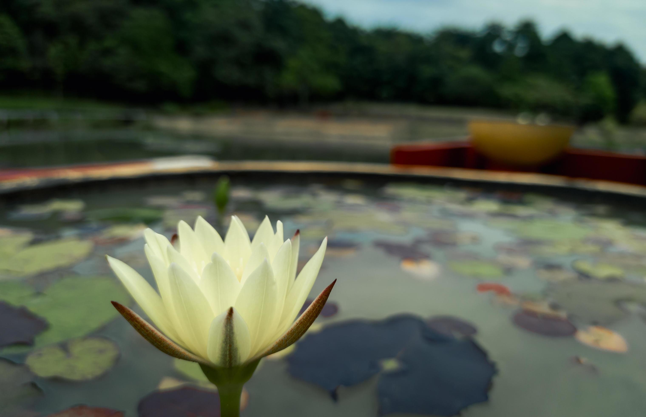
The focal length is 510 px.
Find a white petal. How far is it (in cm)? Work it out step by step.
Location: (259, 304)
Edges: (254, 352), (263, 260)
Span in pixels = √((263 - 254)² + (352 - 260)²) = 92 px
Real span ≈ 3.7 cm
Distance from the camera = focal length × real span / span in pixels = 510 × 3.7 / 92 = 20.5 cm
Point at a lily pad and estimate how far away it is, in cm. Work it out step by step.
Location: (407, 381)
Edges: (296, 350), (490, 379)
Span in pixels = √((490 - 296)² + (379 - 350)²) = 196 px
Real span ≈ 12.8 cm
Distance from the camera = focal length × real span / span in pixels = 510 × 12.8 / 196 = 33.3 cm
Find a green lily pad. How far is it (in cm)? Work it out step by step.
Location: (75, 359)
Edges: (25, 364), (118, 353)
Span in pixels = √((118 - 25)² + (364 - 353)²) = 94 px
Real span ≈ 5.8 cm
Distance from the camera = focal length × real span / span in pixels = 510 × 5.8 / 94 = 31.5 cm
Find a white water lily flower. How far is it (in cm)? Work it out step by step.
Location: (223, 293)
Edges: (113, 303), (330, 289)
Span in pixels = √((330 - 113)² + (303 - 289)²) = 217 px
Real span ≈ 8.8 cm
Distance from the camera = focal length × real span / span in pixels = 510 × 8.8 / 217 = 20.7 cm
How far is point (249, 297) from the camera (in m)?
0.20
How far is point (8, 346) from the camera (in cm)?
32.4
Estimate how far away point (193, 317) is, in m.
0.20
